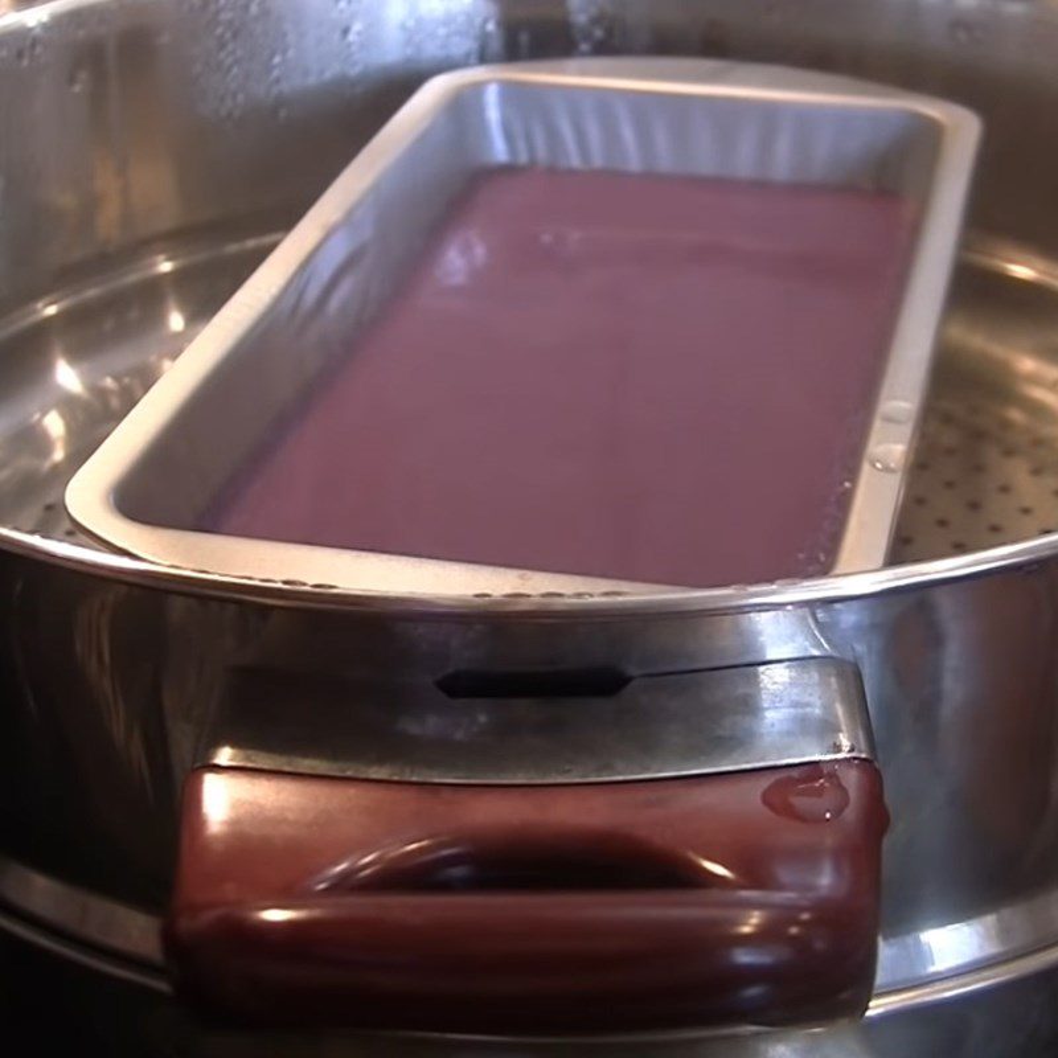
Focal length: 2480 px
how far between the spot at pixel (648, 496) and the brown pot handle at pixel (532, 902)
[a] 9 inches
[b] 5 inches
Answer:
[b]
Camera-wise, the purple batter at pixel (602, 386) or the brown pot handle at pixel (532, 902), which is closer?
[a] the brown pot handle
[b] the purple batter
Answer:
[a]
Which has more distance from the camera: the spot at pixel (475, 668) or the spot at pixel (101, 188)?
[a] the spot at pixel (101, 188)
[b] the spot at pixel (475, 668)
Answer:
[a]
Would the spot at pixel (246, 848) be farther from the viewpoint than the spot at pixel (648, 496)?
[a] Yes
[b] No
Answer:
[b]
